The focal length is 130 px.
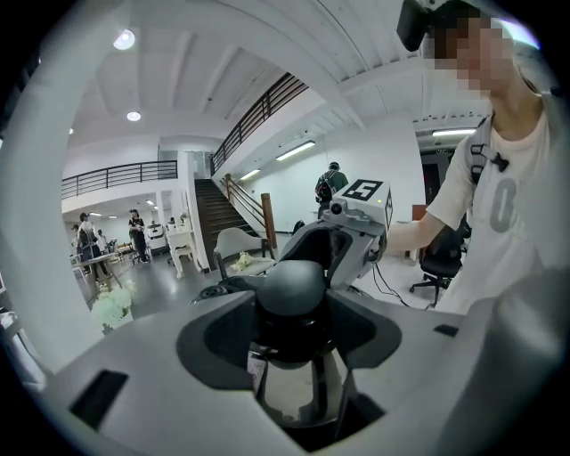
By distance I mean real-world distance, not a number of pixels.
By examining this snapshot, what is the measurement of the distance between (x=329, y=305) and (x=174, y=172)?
6.684 m

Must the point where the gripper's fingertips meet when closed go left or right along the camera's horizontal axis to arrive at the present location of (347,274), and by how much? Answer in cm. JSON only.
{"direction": "right", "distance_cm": 4.9}

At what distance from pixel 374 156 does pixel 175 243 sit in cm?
412.9

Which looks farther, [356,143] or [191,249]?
[356,143]

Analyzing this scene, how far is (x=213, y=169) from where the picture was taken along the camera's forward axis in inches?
208.90

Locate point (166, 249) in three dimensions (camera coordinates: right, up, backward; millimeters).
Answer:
(-4094, -779, -3546)

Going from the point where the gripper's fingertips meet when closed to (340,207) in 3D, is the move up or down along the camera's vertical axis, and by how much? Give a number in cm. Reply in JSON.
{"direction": "up", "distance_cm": 8.1}

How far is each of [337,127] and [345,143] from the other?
447 mm

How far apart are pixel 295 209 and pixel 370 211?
12.893ft

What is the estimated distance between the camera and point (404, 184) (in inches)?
82.41

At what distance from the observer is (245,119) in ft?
10.435

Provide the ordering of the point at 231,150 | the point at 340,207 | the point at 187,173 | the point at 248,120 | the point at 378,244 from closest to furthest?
the point at 378,244, the point at 340,207, the point at 187,173, the point at 248,120, the point at 231,150

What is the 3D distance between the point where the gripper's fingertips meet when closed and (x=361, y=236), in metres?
0.111

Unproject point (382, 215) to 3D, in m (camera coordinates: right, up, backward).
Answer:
(0.123, 0.015, -0.155)

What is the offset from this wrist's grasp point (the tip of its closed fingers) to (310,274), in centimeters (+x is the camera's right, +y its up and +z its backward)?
(1.1, 1.0, -0.5)

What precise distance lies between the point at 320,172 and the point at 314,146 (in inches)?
28.03

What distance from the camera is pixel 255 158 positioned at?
12.094 feet

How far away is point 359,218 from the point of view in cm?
17.5

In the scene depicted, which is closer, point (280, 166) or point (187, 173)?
point (187, 173)

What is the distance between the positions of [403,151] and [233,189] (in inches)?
180.47

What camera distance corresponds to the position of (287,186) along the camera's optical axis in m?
4.076

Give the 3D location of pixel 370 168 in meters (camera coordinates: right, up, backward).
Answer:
(1.736, 1.225, -2.460)

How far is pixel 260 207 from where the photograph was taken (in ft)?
10.349

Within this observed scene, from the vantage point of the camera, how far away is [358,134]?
241.2cm

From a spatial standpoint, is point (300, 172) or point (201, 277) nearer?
point (201, 277)

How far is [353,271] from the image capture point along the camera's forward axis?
0.127m

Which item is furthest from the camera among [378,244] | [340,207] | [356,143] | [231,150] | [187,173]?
[231,150]
